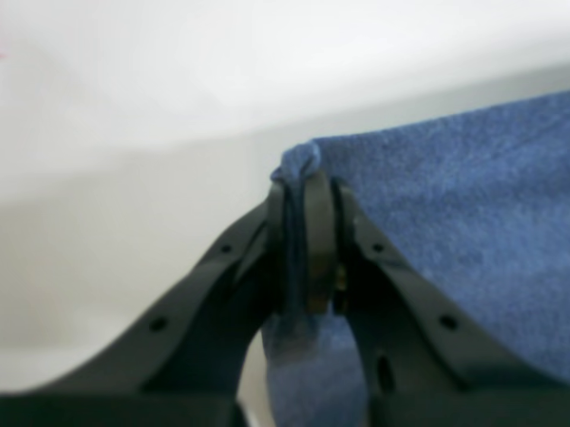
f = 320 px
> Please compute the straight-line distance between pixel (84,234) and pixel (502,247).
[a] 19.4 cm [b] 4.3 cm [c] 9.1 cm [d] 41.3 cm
a
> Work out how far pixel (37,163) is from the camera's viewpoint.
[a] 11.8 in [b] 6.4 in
b
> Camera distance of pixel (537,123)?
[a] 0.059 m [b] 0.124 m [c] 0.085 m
b
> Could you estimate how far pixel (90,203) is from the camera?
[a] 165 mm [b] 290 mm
a
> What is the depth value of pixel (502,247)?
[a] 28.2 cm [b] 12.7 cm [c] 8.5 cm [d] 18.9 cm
b
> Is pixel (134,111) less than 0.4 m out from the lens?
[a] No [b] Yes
b
